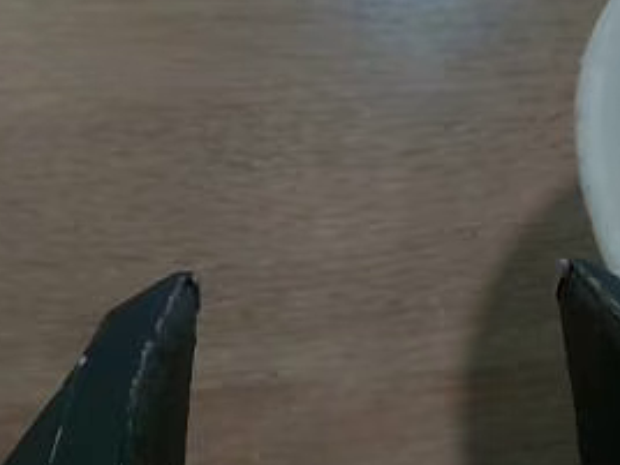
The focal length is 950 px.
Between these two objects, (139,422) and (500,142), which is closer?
(139,422)

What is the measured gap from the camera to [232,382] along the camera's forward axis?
0.500 ft

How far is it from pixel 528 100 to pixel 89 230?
3.53 inches

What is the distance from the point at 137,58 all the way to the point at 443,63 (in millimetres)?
65

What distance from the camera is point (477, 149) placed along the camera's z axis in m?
0.18

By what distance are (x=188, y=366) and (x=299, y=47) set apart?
4.51 inches

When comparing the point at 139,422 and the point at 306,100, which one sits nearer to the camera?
the point at 139,422

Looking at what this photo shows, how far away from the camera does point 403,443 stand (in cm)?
14.5

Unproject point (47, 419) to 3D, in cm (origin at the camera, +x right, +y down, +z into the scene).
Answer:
(-2.2, 1.6, 8.2)

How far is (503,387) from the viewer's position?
0.492ft

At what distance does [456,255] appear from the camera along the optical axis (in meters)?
0.17

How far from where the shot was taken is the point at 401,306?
16.0 centimetres

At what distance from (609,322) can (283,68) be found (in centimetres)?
12.2

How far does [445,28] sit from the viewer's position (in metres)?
0.21

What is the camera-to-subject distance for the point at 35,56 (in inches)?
8.17

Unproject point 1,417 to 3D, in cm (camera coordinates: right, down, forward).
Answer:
(-4.8, 2.9, 15.0)

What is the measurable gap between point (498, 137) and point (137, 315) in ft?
0.35

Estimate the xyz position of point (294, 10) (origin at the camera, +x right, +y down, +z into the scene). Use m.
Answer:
(-0.003, -0.050, 0.214)

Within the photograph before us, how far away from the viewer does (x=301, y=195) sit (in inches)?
6.98

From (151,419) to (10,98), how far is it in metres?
0.13
